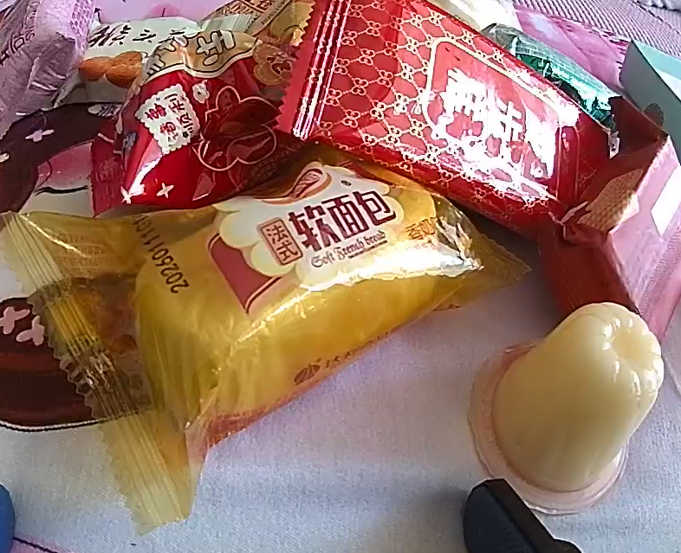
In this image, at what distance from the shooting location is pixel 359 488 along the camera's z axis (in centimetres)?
10.5

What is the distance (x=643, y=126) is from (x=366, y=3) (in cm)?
9.5

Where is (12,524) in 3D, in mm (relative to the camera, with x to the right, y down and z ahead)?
(-64, 49, 83)

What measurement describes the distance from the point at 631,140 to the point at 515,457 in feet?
0.36

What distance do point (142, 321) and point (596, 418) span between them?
0.307 feet

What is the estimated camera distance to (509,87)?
14.5 centimetres

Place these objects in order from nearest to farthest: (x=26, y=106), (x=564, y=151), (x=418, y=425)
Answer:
(x=418, y=425) → (x=564, y=151) → (x=26, y=106)

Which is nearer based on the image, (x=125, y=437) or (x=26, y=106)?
(x=125, y=437)

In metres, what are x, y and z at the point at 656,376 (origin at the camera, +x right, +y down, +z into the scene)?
(0.070, 0.019, 0.100)

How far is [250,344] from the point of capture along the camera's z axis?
0.09 metres

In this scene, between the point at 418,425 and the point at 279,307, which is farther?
the point at 418,425

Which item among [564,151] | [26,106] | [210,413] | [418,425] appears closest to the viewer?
[210,413]

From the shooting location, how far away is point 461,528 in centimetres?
10.2

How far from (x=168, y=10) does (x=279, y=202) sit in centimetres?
23.8

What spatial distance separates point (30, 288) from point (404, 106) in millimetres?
111

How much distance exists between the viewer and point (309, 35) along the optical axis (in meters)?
0.13

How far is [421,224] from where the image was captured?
0.379 ft

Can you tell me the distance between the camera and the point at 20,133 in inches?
7.27

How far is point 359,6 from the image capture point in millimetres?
130

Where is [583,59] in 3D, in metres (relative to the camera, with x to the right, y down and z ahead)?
(0.170, -0.148, 0.315)

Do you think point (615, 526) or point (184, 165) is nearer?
point (615, 526)

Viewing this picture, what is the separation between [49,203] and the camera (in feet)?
0.51

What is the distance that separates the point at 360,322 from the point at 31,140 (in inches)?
6.26
